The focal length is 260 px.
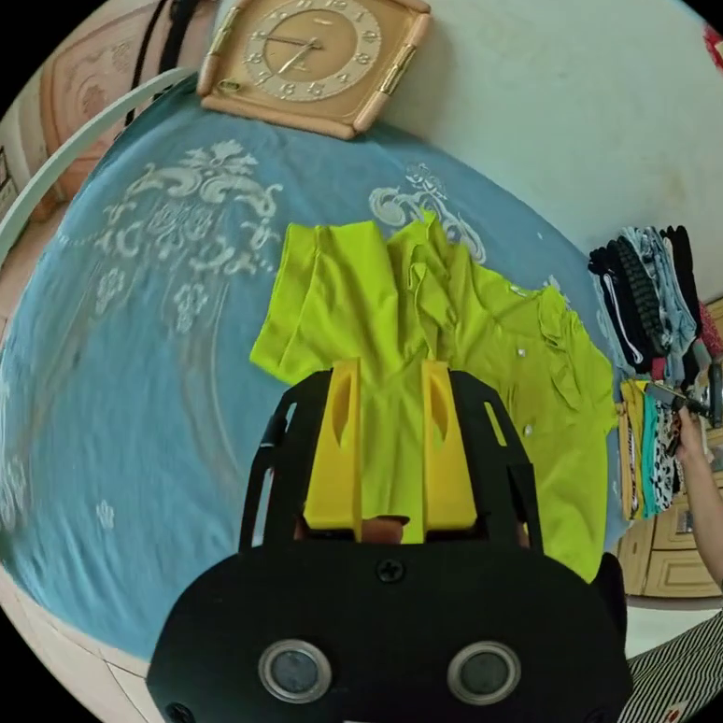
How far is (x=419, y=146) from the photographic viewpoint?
1.639 ft

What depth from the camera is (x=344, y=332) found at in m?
0.279

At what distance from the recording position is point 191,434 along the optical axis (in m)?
0.214

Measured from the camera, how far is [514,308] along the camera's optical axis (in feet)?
1.396

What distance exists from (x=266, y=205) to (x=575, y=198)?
2.799 ft

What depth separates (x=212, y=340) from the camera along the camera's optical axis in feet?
0.813

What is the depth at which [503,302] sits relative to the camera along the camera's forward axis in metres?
0.418

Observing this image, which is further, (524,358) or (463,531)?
(524,358)

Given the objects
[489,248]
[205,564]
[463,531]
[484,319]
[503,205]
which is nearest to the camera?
[463,531]

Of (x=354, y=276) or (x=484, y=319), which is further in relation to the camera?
(x=484, y=319)

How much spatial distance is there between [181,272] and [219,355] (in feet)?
0.373

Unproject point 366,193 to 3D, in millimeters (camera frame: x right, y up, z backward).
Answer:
(3, 276, -386)

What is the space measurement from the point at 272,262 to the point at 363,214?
6.64 inches

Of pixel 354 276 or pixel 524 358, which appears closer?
pixel 354 276

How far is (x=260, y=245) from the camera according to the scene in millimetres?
297

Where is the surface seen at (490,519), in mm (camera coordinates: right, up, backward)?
(33, -41, -56)

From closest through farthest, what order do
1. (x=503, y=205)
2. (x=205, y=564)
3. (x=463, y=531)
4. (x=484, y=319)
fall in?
1. (x=463, y=531)
2. (x=205, y=564)
3. (x=484, y=319)
4. (x=503, y=205)

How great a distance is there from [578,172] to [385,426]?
0.859 meters

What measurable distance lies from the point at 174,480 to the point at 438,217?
0.538 metres

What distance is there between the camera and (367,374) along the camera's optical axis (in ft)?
0.916

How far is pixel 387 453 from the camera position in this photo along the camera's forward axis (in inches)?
10.30

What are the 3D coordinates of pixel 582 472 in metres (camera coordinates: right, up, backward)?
(0.427, -0.215, -0.368)

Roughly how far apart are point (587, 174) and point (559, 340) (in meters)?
0.547
